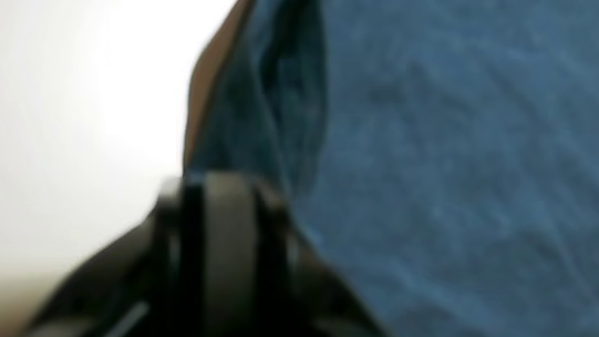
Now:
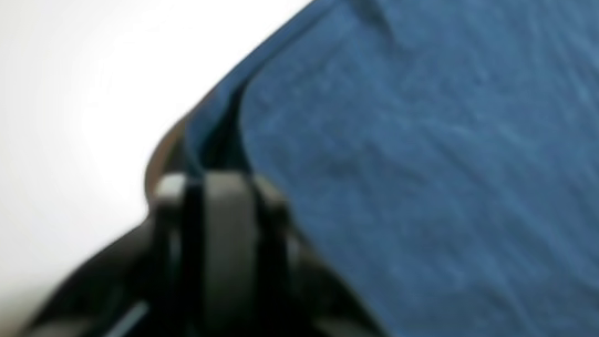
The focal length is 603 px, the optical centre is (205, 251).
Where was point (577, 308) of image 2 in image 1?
out of view
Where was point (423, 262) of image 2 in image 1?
[468, 203]
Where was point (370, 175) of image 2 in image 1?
[415, 103]
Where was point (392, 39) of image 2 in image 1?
out of view
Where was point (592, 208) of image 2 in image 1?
out of view
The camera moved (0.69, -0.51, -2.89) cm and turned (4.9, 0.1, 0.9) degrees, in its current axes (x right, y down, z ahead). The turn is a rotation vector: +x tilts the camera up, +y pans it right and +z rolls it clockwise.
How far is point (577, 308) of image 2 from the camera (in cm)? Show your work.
In image 1: out of view, so can't triangulate
Depth ≈ 31.6 cm
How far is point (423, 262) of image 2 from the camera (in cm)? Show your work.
In image 1: (468, 203)
Lens distortion: small
Without the rotation = (468, 203) rotated by (-4.9, -0.1, -0.9) degrees = (465, 251)
Shift in x = 465 − 423 = 42 px
Pixels from centre = 465 − 205 = 260 px
Depth = (focal length × move right − pixels from centre × move ahead) / shift = (603 × 0.69 − 260 × (-2.89)) / 42 = (416.07 − (-751.4)) / 42 = 1167.47 / 42 = 27.8 cm
